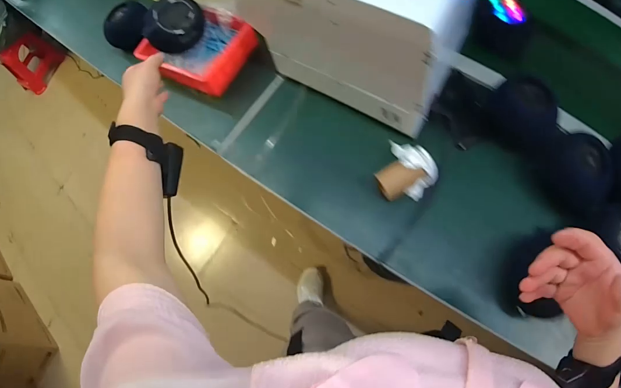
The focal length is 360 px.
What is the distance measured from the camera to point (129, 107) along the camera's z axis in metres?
0.377

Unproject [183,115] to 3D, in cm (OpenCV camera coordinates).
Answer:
(-25.8, -15.8, 68.2)

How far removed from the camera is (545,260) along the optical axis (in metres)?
0.247

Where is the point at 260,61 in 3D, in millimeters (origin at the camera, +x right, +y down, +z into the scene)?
(-102, -276, 709)

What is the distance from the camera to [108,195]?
32.2 centimetres

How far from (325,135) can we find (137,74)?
1.072ft

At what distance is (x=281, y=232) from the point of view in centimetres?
136.0

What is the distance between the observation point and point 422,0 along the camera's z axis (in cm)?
36.0

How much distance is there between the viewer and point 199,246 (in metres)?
1.426

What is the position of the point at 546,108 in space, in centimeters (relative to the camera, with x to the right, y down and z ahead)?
(42.7, -13.8, 52.7)

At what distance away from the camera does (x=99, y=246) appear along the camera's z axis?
301 millimetres

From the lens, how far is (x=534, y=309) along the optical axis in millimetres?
461

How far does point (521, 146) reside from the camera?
54.3cm

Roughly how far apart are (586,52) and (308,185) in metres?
0.668
